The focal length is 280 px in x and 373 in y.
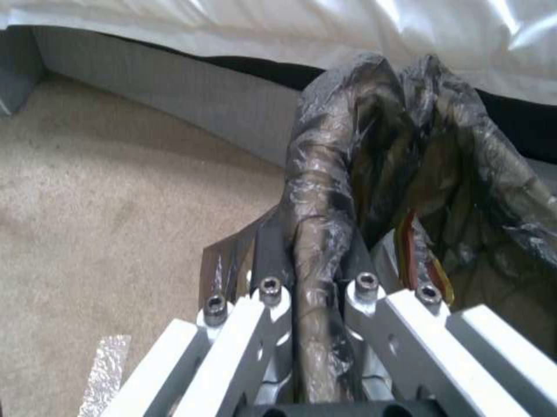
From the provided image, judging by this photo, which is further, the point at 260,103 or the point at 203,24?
the point at 260,103

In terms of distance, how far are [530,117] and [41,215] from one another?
983 mm

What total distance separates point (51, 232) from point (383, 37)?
653mm

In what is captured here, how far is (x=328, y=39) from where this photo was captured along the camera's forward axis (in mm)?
461

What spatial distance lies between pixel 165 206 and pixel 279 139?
294 millimetres

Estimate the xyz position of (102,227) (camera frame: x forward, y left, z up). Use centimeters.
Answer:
(56.6, 34.9, -2.6)

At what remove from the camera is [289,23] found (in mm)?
434

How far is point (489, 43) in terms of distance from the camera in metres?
0.450

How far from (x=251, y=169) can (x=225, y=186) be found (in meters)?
0.083

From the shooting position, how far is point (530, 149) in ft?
2.028

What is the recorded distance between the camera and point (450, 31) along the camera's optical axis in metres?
0.446

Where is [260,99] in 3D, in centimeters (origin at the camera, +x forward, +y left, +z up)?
(66.4, 4.0, 19.4)

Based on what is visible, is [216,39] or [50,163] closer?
[216,39]

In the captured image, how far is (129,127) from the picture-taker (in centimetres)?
70.7

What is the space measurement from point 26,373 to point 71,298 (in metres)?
0.097

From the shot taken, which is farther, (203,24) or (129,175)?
(129,175)

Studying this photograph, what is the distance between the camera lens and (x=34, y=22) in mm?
476

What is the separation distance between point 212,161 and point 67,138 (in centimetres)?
32.7

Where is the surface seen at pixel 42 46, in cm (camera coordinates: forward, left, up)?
(66.2, 55.2, 28.9)

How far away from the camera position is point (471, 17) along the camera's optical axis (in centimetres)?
43.3

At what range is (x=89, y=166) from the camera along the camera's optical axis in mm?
626
